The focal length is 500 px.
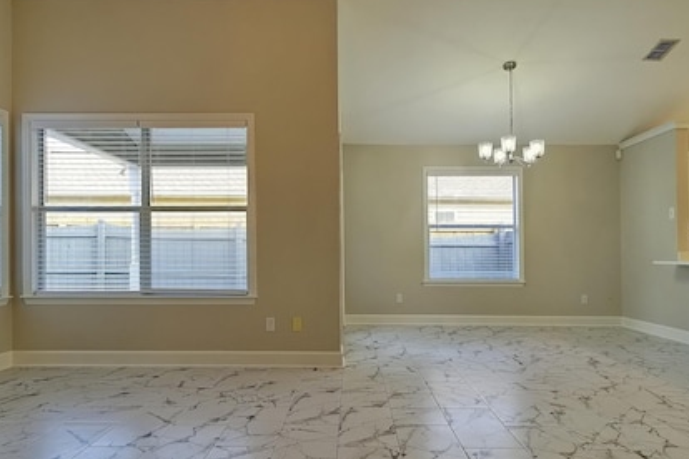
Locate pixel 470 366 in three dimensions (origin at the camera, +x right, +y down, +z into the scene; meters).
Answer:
(1.14, 1.23, 4.48)

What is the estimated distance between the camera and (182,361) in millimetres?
4497

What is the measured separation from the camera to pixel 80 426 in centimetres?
307

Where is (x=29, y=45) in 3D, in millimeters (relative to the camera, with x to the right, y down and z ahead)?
(-2863, -1677, 4502)

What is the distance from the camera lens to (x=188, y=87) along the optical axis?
14.7 ft

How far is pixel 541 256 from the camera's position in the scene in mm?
6777

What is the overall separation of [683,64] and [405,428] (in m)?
4.65

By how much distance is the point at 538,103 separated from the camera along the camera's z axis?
581cm

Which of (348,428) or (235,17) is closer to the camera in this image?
(348,428)

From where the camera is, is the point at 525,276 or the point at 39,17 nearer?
the point at 39,17

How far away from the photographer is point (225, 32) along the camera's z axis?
174 inches

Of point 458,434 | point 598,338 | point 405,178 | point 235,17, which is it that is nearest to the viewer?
point 458,434

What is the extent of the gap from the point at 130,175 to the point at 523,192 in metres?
4.96

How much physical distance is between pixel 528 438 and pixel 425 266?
4070 millimetres

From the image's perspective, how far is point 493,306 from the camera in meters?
6.79

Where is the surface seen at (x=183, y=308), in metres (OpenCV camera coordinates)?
(-1.45, 0.71, 4.53)

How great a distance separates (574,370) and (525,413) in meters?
1.40

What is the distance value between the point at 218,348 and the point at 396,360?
1659 mm

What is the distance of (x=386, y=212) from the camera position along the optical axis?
22.4ft

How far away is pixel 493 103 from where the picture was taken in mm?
5825

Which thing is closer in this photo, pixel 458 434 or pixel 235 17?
pixel 458 434

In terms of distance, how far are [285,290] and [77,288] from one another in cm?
190

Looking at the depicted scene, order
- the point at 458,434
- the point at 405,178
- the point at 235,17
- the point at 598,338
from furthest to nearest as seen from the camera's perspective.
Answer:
the point at 405,178 → the point at 598,338 → the point at 235,17 → the point at 458,434
